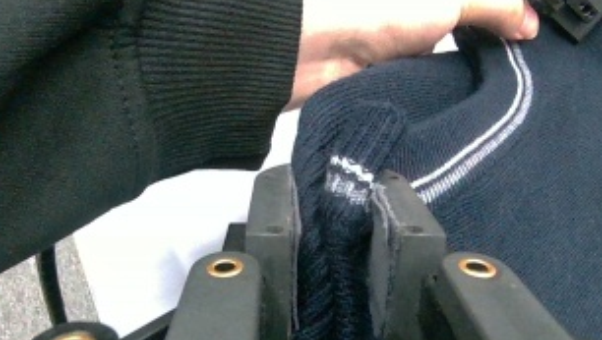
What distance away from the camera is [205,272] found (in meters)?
0.07

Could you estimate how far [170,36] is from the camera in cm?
11.6

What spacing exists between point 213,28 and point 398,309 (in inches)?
3.50

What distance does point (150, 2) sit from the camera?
112 millimetres

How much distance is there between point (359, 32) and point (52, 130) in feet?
0.35

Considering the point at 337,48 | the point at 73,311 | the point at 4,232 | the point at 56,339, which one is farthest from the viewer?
the point at 73,311

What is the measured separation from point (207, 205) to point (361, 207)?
6.37 inches

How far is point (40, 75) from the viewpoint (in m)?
0.10

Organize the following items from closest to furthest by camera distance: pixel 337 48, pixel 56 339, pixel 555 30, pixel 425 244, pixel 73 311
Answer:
1. pixel 56 339
2. pixel 425 244
3. pixel 337 48
4. pixel 555 30
5. pixel 73 311

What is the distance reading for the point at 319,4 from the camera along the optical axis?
0.472ft

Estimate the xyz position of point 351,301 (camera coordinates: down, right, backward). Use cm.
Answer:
(3.0, 1.1, -9.6)

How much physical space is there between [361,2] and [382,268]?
102 millimetres

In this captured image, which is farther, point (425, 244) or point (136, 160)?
point (136, 160)

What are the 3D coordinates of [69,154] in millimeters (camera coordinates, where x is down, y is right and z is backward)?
(-4, -61, -111)

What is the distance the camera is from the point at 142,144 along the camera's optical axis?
0.395ft

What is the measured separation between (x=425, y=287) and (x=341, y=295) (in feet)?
0.07

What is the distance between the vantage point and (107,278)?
20.9 cm

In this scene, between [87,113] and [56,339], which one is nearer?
[56,339]

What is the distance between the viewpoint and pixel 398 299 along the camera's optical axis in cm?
8.3

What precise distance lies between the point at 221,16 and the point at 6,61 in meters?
0.06

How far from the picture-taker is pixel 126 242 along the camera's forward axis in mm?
224

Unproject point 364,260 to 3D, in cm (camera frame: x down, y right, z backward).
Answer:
(2.1, 1.5, -10.0)

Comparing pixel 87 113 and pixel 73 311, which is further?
pixel 73 311
